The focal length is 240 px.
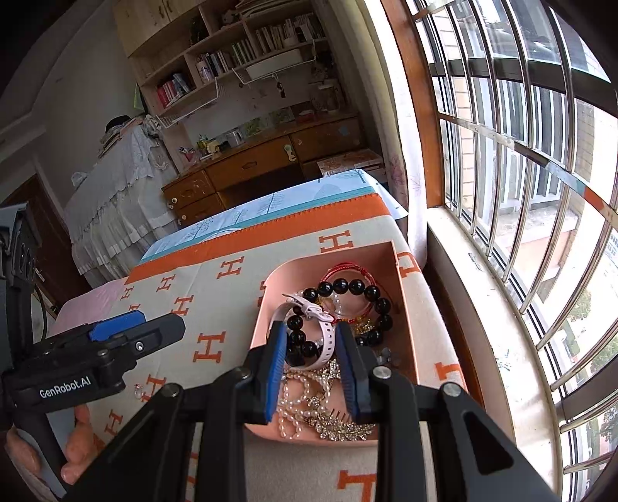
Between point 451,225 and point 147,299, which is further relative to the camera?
point 451,225

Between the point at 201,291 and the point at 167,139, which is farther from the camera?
the point at 167,139

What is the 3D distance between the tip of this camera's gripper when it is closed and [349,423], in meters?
0.09

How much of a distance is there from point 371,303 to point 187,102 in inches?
65.81

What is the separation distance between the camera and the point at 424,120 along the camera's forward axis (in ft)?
2.16

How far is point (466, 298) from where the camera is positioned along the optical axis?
58.6cm

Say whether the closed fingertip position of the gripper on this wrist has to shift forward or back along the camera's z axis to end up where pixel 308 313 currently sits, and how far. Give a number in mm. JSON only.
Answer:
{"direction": "forward", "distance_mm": 60}

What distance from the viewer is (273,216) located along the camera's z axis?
1.516 ft

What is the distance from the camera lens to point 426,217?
0.86m

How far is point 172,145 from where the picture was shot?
1.26 meters

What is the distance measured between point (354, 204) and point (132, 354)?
1.228ft

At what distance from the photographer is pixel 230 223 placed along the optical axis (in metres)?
0.51

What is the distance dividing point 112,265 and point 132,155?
87.9cm

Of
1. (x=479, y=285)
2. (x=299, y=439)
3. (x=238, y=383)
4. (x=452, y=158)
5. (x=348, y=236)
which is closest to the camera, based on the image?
(x=238, y=383)

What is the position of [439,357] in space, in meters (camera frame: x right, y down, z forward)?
(0.110, 0.078, 0.168)

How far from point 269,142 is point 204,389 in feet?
3.79

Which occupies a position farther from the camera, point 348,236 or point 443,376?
point 348,236

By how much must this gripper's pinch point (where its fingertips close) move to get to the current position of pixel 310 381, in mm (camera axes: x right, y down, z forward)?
(0, 63, 57)

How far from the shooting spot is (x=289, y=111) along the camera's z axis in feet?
4.40

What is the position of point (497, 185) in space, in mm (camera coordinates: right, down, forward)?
(494, -214, 449)

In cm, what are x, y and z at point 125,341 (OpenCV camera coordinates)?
(-10.0, 4.1, 9.5)

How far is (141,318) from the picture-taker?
179 mm

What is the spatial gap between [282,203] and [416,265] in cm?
33.4

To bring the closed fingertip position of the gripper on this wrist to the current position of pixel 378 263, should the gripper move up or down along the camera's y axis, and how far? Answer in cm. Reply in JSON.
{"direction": "up", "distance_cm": 3.9}

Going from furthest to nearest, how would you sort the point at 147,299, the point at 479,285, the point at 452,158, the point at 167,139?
1. the point at 167,139
2. the point at 452,158
3. the point at 479,285
4. the point at 147,299

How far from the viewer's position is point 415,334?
0.632 feet

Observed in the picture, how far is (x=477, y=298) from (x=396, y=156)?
0.48 m
